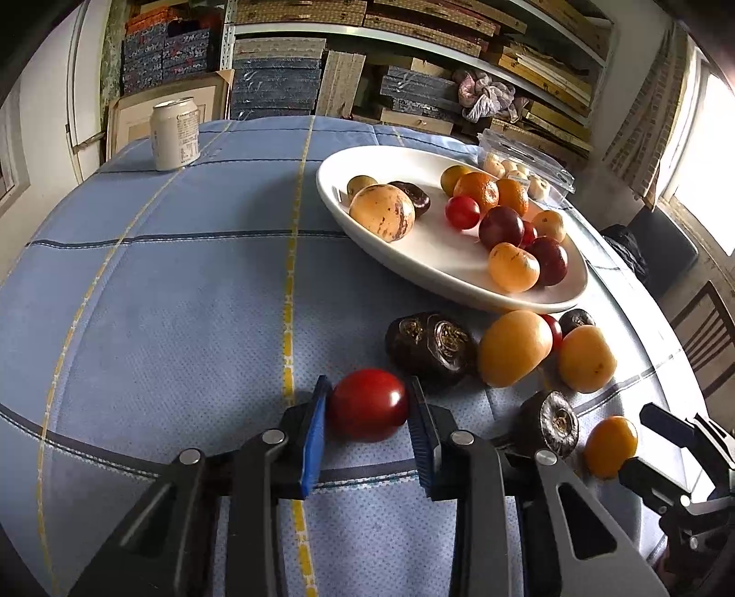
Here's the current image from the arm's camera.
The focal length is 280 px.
The distance from the camera to the surface at column 430, row 172 comes out to 12.0 in.
Going straight from the surface at column 520, row 436 to the surface at column 232, row 98 covers 55.7 in.
The surface at column 232, row 98 sits deeper in the scene than the surface at column 580, row 218, by 18.1 in.
